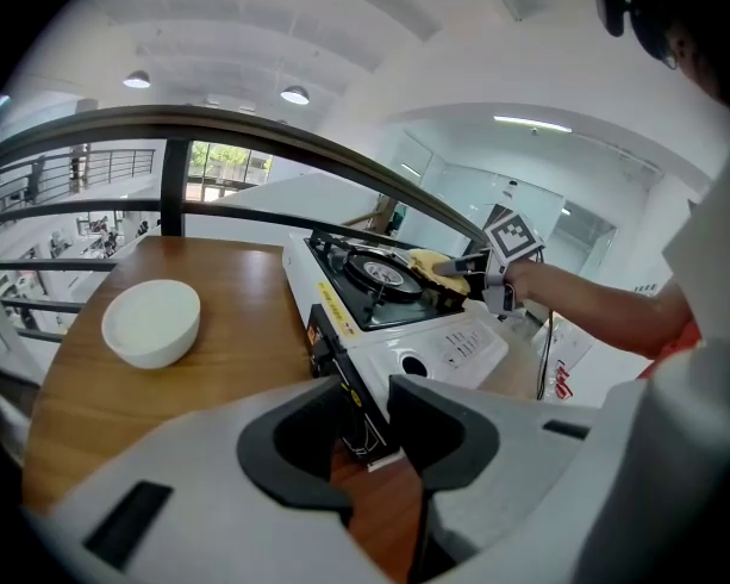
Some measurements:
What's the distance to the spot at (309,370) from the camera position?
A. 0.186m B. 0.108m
A. 0.186m
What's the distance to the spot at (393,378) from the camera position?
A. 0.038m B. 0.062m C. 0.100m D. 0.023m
C. 0.100m
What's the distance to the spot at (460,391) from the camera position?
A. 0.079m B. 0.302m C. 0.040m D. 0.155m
A. 0.079m
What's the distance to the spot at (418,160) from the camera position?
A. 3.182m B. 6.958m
A. 3.182m
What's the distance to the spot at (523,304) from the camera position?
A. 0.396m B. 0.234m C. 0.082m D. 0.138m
B. 0.234m
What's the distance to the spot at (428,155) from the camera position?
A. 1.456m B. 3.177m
B. 3.177m
